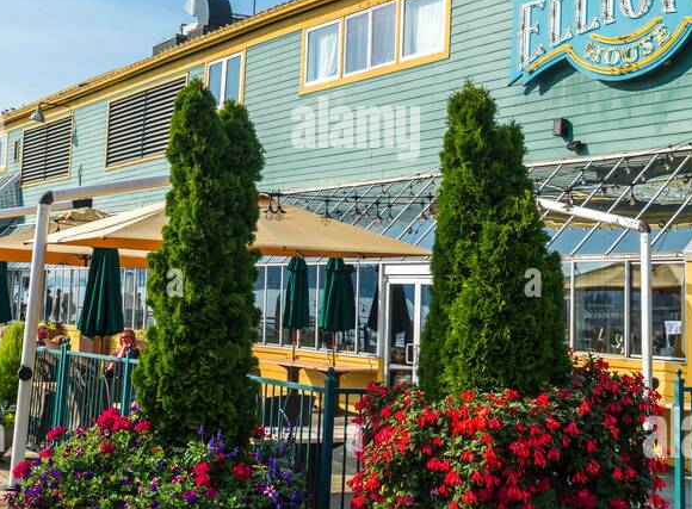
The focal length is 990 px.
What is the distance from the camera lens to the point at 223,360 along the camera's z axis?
6496mm

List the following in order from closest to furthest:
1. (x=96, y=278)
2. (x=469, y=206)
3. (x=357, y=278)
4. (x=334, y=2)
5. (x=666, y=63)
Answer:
(x=469, y=206) → (x=96, y=278) → (x=666, y=63) → (x=357, y=278) → (x=334, y=2)

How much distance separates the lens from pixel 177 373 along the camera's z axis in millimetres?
6437

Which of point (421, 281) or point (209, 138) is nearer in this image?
point (209, 138)

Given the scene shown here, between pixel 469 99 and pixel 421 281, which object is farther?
pixel 421 281

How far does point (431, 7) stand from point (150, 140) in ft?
33.9

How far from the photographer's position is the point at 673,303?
11.5 metres

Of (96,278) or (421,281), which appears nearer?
(96,278)

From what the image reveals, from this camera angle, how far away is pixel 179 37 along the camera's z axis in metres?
27.3

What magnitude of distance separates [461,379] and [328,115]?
1383cm

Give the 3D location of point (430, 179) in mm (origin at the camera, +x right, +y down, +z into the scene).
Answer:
(1430, -1285, 16735)

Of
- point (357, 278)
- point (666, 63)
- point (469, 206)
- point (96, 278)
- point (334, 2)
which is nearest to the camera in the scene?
point (469, 206)

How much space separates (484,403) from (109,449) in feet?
7.94

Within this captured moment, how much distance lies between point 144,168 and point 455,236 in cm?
1973

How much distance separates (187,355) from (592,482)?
8.61ft

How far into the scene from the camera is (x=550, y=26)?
14883mm

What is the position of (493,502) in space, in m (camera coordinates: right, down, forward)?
(0.83, 1.39, 5.67)

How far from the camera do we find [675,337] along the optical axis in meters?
11.5

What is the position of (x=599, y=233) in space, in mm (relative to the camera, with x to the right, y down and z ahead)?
(3241, -283, 12629)

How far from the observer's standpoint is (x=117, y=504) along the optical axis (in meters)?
5.98

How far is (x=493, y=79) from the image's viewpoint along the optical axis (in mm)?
15938

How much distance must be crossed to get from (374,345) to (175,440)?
9.09 m

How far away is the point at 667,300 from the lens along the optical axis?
11579 millimetres
